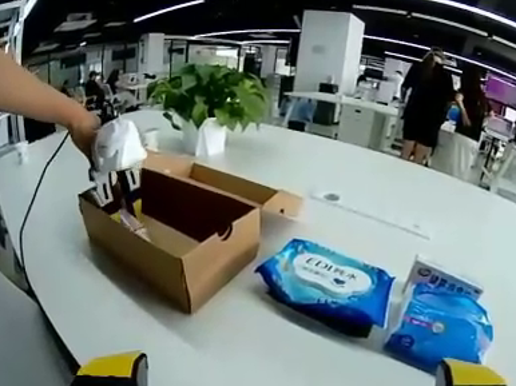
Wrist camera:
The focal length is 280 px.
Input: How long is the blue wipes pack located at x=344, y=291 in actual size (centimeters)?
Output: About 16.8 centimeters.
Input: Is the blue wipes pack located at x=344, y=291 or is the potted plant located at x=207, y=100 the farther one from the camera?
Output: the potted plant
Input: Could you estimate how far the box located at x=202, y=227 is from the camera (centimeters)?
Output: Around 47.2 centimeters.
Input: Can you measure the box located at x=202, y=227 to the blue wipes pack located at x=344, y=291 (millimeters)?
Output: roughly 269 millimeters
